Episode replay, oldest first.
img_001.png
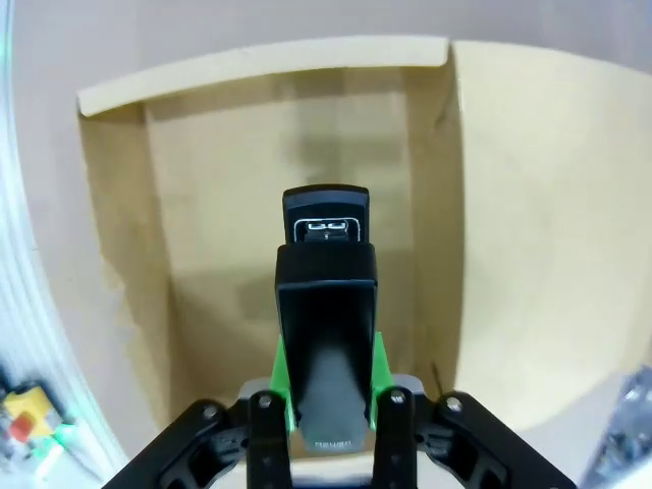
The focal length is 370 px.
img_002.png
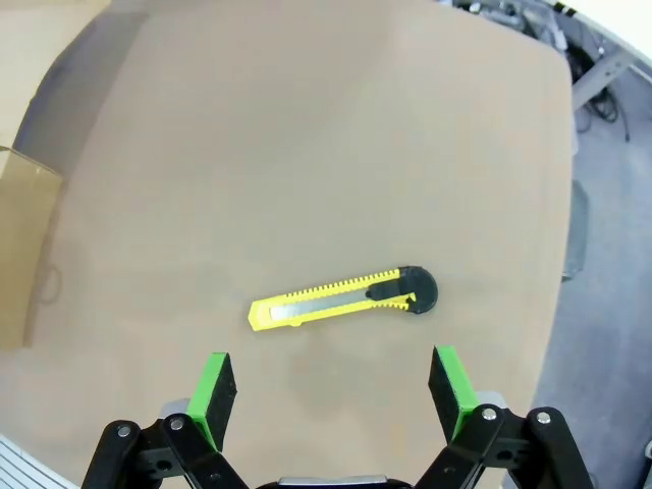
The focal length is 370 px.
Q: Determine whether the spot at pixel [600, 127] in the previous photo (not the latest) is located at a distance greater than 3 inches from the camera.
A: Yes.
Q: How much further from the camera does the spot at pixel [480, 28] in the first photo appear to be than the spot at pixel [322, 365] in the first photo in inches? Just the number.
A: 3.8
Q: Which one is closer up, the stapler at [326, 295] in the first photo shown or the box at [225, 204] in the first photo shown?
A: stapler
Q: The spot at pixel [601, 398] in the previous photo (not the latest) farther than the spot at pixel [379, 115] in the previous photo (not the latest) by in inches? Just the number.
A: 3.9
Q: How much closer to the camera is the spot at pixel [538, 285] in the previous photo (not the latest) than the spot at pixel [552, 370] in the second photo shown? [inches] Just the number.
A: 37.3
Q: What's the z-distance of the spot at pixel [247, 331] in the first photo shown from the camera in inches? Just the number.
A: 10.7
